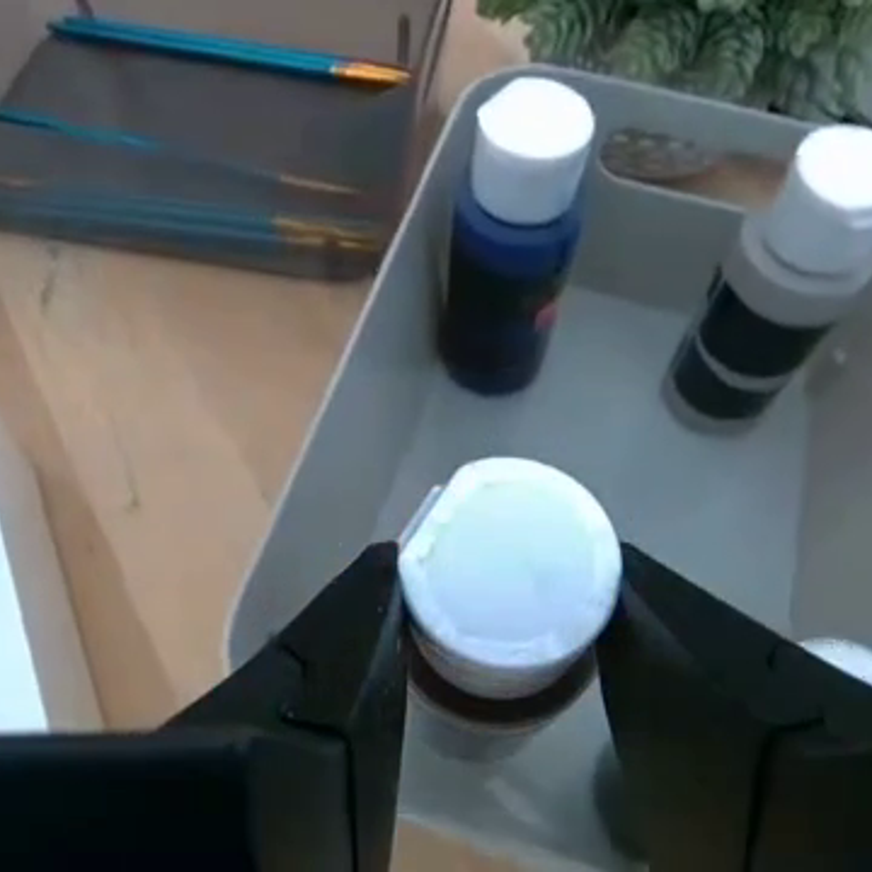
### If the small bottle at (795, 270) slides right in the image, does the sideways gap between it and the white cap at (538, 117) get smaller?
no

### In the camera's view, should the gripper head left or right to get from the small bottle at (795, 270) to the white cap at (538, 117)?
left

